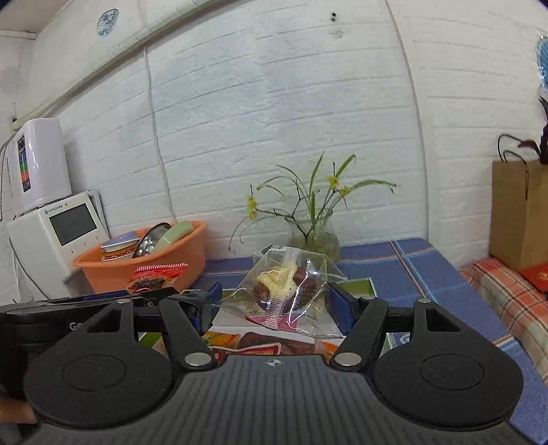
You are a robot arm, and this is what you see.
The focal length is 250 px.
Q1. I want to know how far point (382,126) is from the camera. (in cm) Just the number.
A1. 50.7

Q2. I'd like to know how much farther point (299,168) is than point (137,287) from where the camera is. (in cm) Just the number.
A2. 36.7

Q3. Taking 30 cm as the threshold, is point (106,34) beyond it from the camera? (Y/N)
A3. Y

